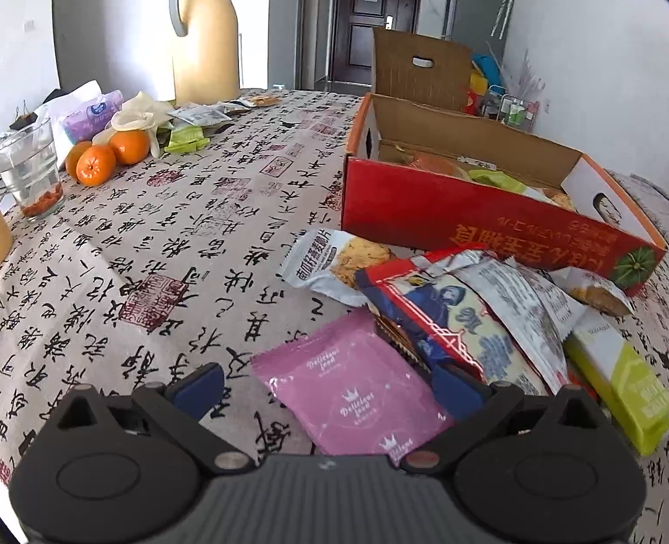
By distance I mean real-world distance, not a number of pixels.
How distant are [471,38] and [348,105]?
2646mm

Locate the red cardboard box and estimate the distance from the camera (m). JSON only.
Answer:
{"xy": [488, 211], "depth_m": 0.215}

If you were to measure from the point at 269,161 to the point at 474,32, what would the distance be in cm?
296.8

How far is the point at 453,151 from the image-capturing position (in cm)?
40.4

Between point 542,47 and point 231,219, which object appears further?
point 542,47

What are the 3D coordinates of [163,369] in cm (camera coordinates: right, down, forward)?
(-9.7, 5.5, 16.1)

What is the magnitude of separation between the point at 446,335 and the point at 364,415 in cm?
5.3

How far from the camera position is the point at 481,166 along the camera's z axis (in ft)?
1.313

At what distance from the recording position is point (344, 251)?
222mm

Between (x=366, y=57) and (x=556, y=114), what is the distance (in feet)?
11.026

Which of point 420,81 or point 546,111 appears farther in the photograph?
point 546,111

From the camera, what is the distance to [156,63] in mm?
2304

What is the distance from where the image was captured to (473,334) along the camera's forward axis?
144 mm

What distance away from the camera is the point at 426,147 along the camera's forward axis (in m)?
0.407

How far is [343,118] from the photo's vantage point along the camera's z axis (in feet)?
1.620

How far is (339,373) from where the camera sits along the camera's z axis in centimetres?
15.0

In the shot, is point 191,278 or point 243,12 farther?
point 243,12

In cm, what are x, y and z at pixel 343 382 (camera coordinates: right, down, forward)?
(0.4, 5.1, 14.6)
